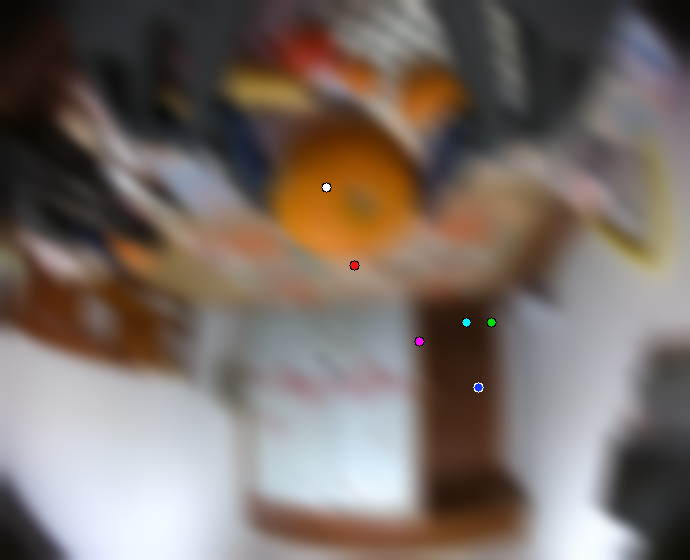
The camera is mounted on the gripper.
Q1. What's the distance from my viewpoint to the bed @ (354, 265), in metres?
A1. 1.03 metres

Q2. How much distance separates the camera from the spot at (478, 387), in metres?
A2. 2.32 metres

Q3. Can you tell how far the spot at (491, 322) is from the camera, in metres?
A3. 2.51 metres

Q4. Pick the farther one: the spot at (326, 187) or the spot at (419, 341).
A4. the spot at (419, 341)

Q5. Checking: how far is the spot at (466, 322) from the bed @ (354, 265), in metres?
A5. 2.05 metres

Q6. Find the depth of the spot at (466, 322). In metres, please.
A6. 2.58 metres

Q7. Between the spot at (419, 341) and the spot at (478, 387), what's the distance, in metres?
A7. 1.04 metres

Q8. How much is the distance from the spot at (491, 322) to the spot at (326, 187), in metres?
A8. 2.94 metres

